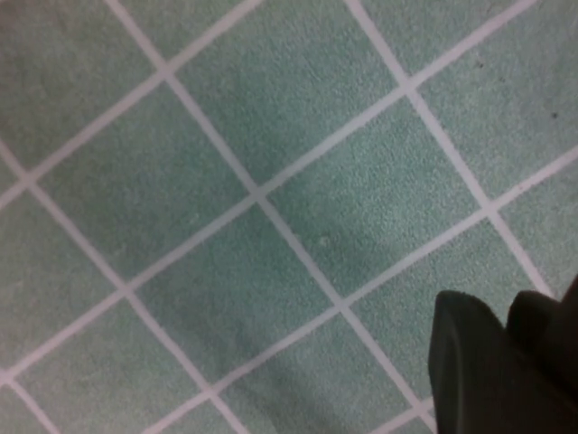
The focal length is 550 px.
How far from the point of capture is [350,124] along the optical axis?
0.199 m

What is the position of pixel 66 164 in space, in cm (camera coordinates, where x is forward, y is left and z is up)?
(21.1, 8.6, 2.2)

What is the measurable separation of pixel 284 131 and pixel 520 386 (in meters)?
0.142

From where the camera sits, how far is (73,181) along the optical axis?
21.3 centimetres

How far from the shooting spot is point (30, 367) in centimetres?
23.0

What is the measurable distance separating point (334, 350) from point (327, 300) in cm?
2.1

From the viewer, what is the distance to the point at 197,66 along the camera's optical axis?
0.200 m

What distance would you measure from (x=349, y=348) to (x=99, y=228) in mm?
108

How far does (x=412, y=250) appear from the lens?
0.205 m

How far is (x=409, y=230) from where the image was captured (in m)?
0.204

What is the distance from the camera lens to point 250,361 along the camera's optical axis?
0.221m

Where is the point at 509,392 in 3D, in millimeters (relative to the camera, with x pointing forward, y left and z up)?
(74, -29, -23)

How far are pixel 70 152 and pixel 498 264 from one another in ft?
0.544

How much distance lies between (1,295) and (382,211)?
156 millimetres

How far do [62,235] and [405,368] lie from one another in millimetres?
144

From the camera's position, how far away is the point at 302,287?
213 millimetres

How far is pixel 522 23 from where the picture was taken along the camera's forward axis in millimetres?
187

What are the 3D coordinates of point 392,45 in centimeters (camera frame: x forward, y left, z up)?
(19.2, -3.5, 6.2)
